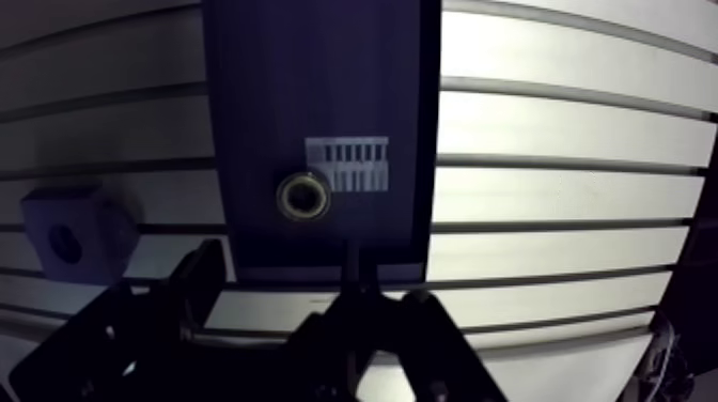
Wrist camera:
By my estimate, the spot at (287, 228) is 27.2 cm from the camera.
Seen from the camera, the spot at (525, 344) lies at a depth of 33.9 cm.
The distance from the camera to the spot at (574, 249) is 29.4 cm.
Straight-line distance, the spot at (104, 223) to the spot at (483, 238): 27.7 cm.
